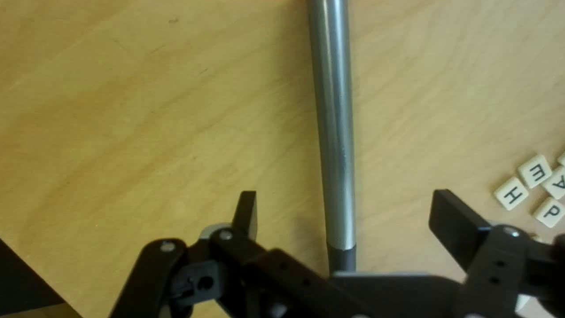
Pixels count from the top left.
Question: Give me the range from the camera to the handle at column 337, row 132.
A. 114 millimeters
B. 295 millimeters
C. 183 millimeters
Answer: C

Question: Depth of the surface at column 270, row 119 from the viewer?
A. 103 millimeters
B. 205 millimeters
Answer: B

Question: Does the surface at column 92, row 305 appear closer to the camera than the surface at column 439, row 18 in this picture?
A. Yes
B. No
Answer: B

